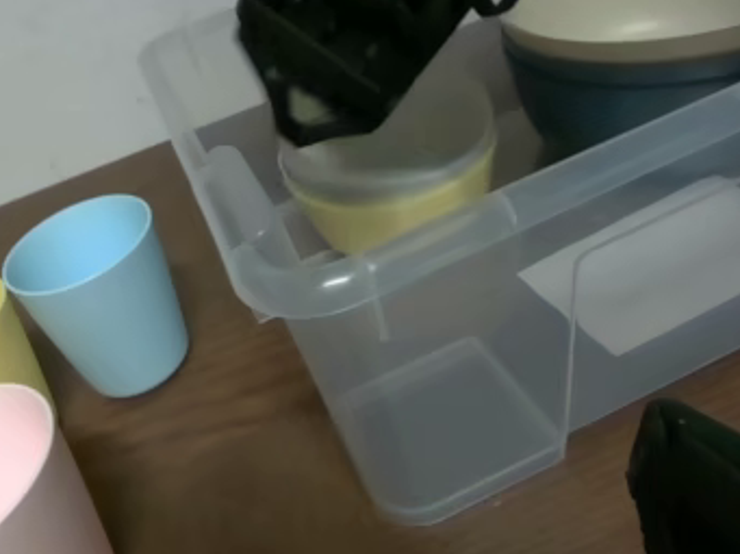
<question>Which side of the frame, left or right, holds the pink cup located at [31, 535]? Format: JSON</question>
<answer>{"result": "left"}</answer>
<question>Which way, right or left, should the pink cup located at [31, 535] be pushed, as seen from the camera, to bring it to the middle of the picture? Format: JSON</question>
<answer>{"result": "right"}</answer>
